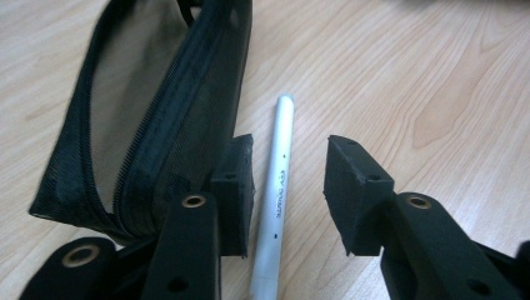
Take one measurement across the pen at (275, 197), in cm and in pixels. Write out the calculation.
Real span ≈ 1.2 cm
Edges: (264, 196), (285, 198)
Span in the image = √((285 - 264)² + (198 - 196)²) = 21 px
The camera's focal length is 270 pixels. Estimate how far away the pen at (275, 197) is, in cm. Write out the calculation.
Depth = focal length × real span / span in the image = 270 × 1.2 / 21 = 15.4 cm
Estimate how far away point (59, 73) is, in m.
0.226
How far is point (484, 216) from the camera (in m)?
0.152
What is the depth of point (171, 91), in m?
0.109
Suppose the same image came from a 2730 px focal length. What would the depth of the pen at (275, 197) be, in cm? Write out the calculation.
Depth = focal length × real span / span in the image = 2730 × 1.2 / 21 = 156.0 cm
